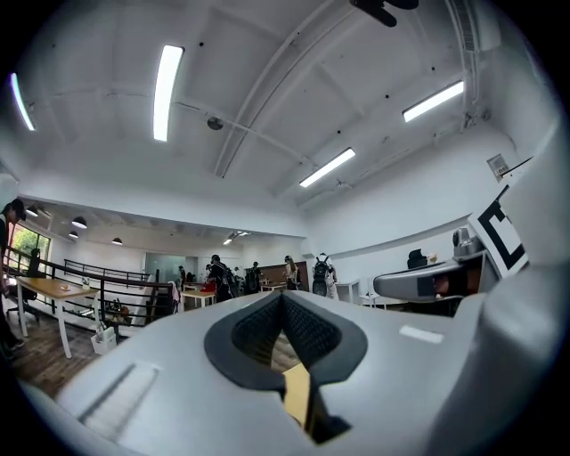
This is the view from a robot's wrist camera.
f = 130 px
point [182, 183] depth estimate	2.42 m
point [261, 130] depth estimate	2.09 m
point [363, 302] depth estimate	2.83 m
point [262, 187] depth estimate	3.81 m
point [191, 215] depth estimate	2.41 m
point [351, 238] depth estimate	3.35 m
